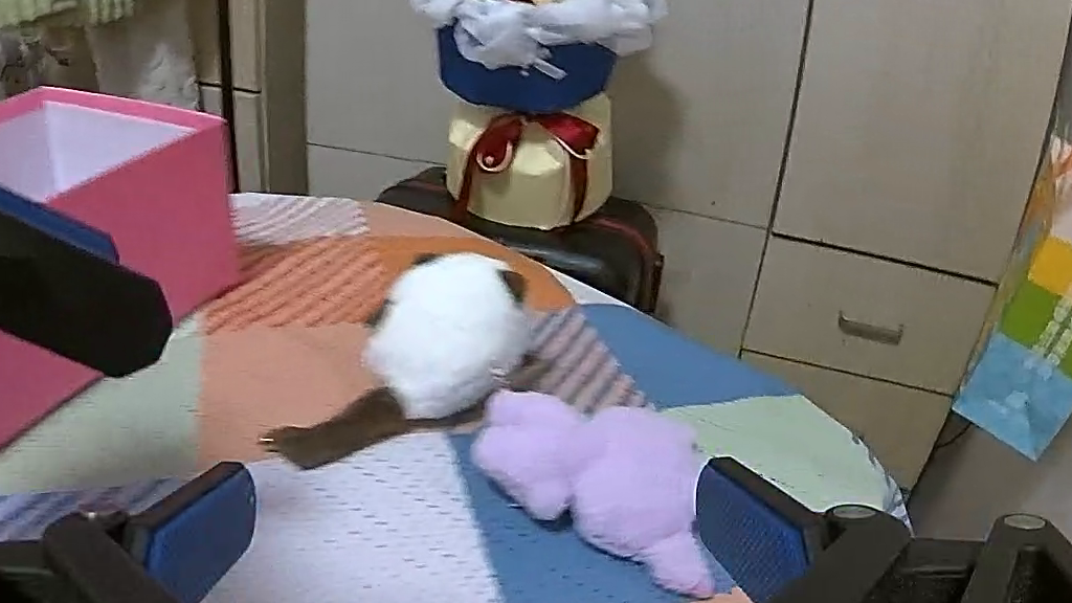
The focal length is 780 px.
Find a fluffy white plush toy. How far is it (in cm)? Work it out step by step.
Pixel: (449, 333)
Edges: (384, 384), (520, 274)
Apparent size = √((520 - 384)² + (384 - 274)²) = 175 px
Physical size ≈ 8.4 cm
Distance = focal length × physical size / apparent size = 780 × 8.4 / 175 = 37.4 cm
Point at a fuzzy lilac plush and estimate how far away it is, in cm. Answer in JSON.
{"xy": [623, 470], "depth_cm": 31.9}
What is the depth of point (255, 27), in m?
1.262
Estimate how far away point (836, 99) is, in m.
0.886
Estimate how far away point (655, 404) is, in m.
0.420
